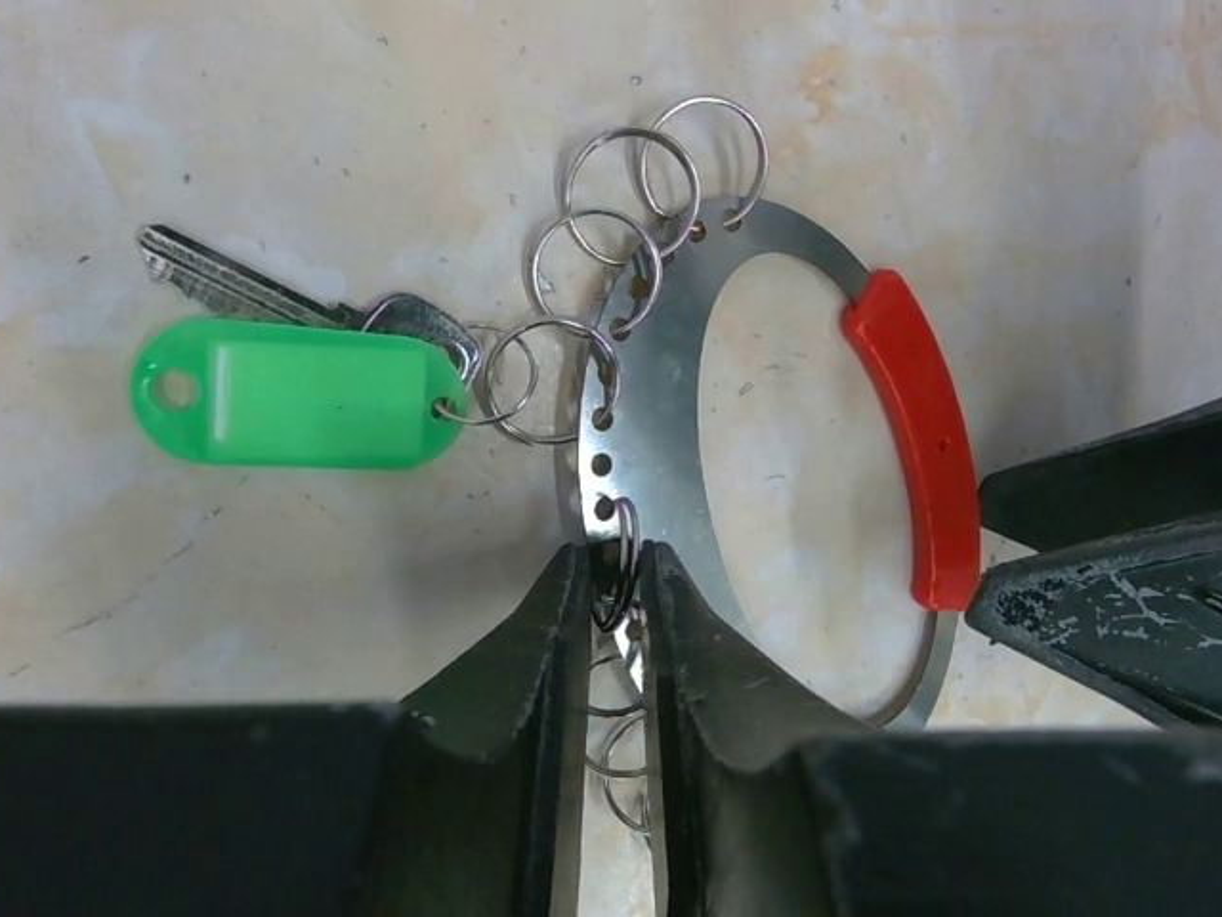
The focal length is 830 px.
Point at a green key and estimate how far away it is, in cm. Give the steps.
Location: (254, 392)
Edges: (130, 387), (464, 402)
Span in the image = √((464 - 130)² + (402 - 387)²) = 334 px
Real span ≈ 4.9 cm
Distance = focal length · real span / span in the image = 830 · 4.9 / 334 = 12.2 cm
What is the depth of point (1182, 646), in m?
0.135
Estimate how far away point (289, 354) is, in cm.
12.5
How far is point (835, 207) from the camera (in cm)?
16.8
